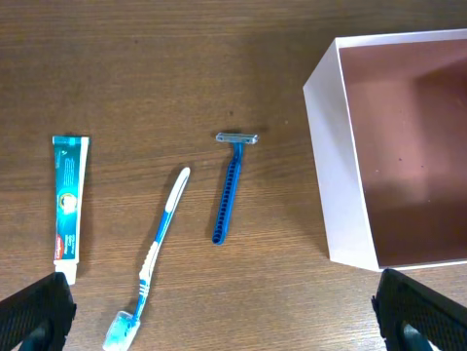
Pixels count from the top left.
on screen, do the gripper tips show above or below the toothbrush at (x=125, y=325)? above
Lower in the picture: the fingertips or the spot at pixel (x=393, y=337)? the spot at pixel (x=393, y=337)
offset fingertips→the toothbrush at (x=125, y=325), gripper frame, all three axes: 0.093 m left, 0.178 m down and 0.129 m forward
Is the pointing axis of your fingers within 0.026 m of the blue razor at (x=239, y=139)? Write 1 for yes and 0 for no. 0
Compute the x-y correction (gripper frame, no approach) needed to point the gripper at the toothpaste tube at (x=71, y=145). 0.157 m left and 0.040 m down
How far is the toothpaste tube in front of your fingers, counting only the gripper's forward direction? 0.229 m
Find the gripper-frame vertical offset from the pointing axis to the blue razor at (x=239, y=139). 0.038 m down
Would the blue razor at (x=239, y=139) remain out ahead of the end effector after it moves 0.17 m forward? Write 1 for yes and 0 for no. 1
